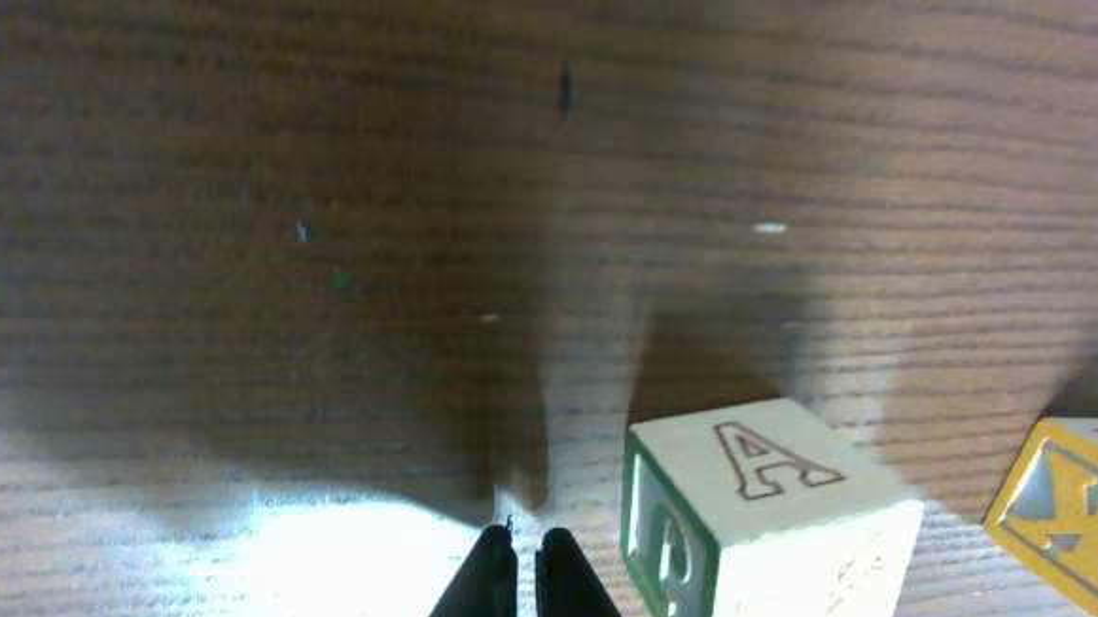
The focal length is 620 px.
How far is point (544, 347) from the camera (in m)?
0.092
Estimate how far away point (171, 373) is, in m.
0.079
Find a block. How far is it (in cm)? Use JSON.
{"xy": [773, 521], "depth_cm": 7.9}
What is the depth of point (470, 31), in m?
0.073
